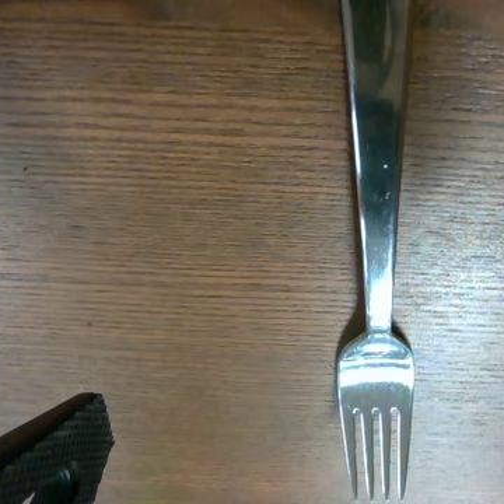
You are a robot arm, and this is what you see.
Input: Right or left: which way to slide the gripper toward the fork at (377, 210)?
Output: right
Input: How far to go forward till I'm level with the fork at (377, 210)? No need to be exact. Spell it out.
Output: four centimetres
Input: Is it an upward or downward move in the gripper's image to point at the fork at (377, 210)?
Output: up
